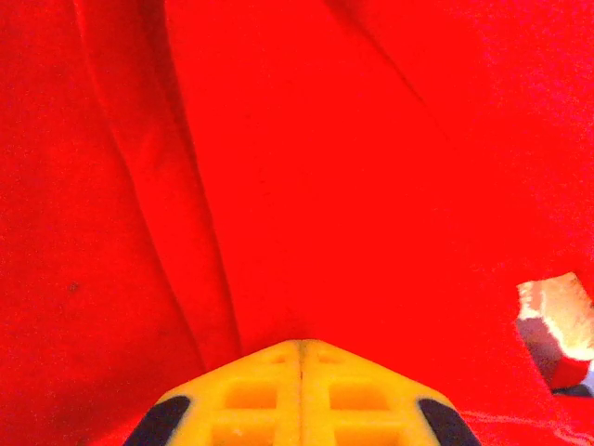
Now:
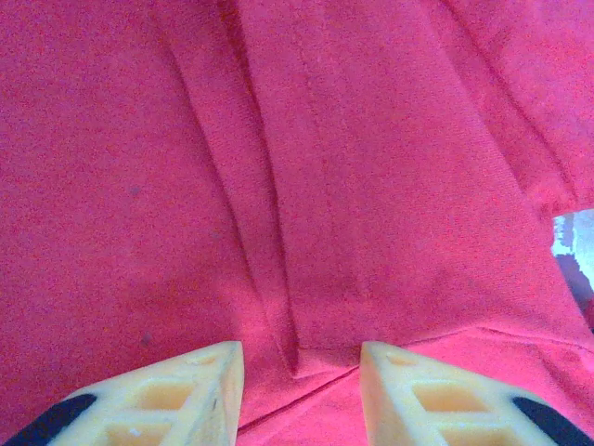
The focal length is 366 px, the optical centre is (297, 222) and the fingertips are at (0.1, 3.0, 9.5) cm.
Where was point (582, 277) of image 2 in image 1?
[551, 338]
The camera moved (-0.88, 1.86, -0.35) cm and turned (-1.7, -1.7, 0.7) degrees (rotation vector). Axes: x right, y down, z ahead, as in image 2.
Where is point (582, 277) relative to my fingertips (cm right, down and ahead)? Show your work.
Match in image 1: (551, 338)
Lens distortion: small
Without the rotation = (551, 338) rotated by (1.7, 1.7, -0.7) degrees = (566, 325)
Disparity in y = 325 - 277 = 48 px
Pixels from centre = 325 - 222 = 103 px
Depth = (focal length · move down - pixels from centre · move ahead) / disparity = (366 · 1.86 - 103 · (-0.35)) / 48 = (680.76 - (-36.05)) / 48 = 716.81 / 48 = 14.9 cm
Right of the camera ≈ 11.8 cm
Down from the camera ≈ 2.3 cm
From the fingertips = (right, down, depth) - fingertips = (11.8, 2.3, 14.9) - (0.1, 3.0, 9.5) = (11.7, -0.7, 5.4) cm
If I closed now, would that point be between the fingertips? no
